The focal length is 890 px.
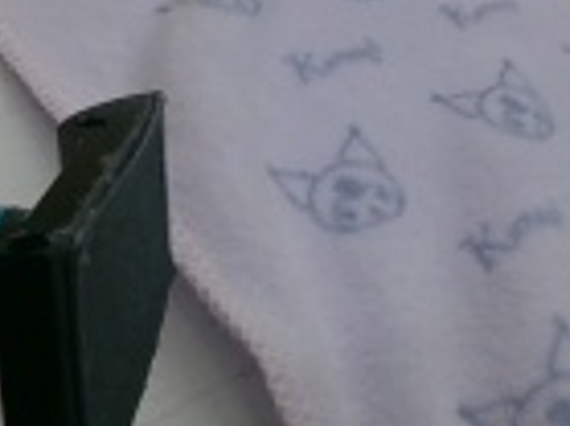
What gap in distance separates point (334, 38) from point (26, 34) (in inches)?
2.91

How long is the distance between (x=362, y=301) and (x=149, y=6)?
0.093 metres

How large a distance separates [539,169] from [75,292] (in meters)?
0.155

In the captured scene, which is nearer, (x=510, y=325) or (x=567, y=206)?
(x=510, y=325)

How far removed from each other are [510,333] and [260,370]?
0.166ft

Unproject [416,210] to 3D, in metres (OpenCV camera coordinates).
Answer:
(0.028, -0.001, 0.188)

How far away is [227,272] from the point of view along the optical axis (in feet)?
0.543

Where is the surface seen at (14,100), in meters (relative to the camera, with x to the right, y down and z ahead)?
(-0.055, -0.023, 0.182)

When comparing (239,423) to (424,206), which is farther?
(424,206)

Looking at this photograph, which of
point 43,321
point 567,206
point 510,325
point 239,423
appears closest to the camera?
point 43,321

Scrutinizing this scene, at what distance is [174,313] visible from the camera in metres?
0.157

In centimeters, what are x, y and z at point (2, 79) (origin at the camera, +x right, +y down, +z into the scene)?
(-5.9, -2.8, 18.5)

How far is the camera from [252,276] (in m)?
0.166

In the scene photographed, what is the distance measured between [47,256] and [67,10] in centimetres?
14.7

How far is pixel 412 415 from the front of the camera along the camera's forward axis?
155 mm

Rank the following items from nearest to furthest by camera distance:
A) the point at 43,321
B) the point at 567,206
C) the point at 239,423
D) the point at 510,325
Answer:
the point at 43,321 < the point at 239,423 < the point at 510,325 < the point at 567,206

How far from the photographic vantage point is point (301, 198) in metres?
0.182

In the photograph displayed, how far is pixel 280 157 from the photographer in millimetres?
189

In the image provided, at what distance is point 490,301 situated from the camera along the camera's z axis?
176 mm

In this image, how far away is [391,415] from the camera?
0.506 ft

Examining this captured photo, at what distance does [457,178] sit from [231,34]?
6.4 cm

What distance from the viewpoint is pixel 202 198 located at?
176 millimetres
